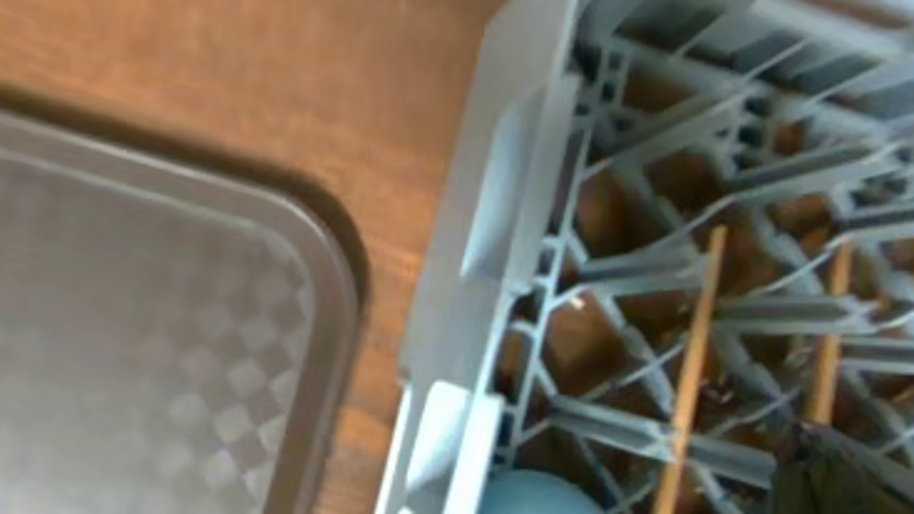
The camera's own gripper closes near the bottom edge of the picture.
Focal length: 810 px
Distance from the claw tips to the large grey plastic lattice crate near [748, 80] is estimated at 29.9 centimetres.
